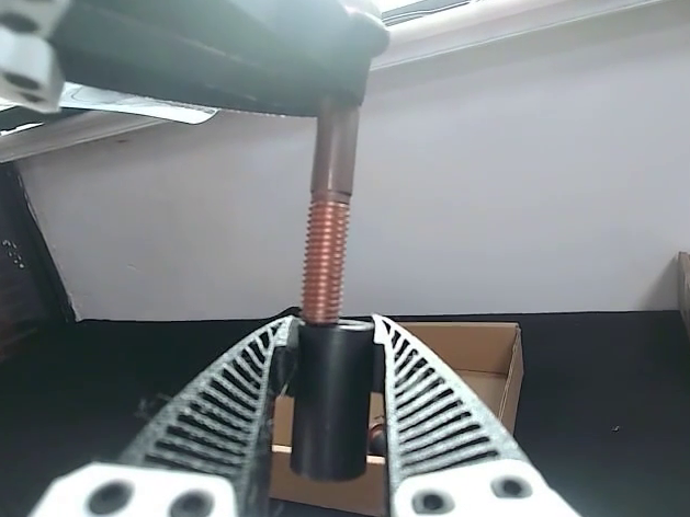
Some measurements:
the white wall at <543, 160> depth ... 43.1 centimetres
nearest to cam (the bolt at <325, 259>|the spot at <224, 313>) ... The bolt at <325, 259>
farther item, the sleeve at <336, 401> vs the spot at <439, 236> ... The spot at <439, 236>
